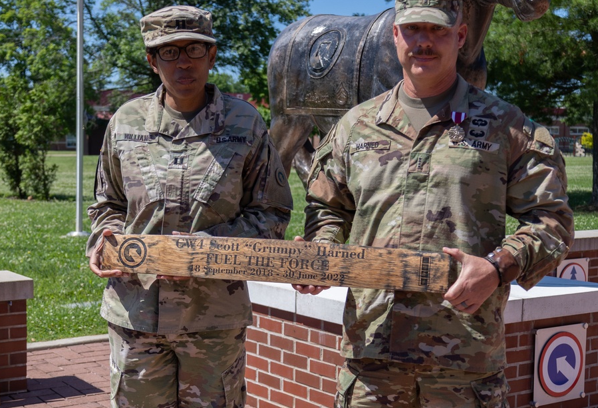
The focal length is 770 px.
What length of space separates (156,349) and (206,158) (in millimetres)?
784

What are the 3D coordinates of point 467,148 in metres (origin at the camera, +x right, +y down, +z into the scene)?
(0.59, -0.19, 2.69)

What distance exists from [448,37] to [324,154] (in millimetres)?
657

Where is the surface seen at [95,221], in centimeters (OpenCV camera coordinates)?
(-85, 8, 326)

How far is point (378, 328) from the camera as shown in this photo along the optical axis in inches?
108

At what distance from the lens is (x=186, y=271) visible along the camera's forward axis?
9.40 ft

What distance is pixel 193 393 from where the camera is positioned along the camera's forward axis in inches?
121

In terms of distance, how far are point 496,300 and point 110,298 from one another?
1547 mm

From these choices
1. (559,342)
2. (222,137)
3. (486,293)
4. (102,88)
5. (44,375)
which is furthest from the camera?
(102,88)

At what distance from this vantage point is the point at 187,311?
3051mm

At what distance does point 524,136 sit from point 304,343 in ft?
8.13

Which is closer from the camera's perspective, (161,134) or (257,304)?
(161,134)

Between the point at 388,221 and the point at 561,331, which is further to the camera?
the point at 561,331

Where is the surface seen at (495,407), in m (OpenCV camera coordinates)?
(0.68, 0.70, 2.67)

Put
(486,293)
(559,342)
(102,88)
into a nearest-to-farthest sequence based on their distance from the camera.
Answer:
1. (486,293)
2. (559,342)
3. (102,88)

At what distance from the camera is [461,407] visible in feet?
8.74

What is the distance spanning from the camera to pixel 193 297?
3.08 metres

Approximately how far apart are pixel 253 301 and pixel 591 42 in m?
14.6

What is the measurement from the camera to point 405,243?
2.76m

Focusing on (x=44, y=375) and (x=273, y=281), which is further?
(x=44, y=375)

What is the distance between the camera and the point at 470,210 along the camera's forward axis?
106 inches

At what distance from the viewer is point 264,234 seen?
3113 mm

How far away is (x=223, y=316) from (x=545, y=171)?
135 cm
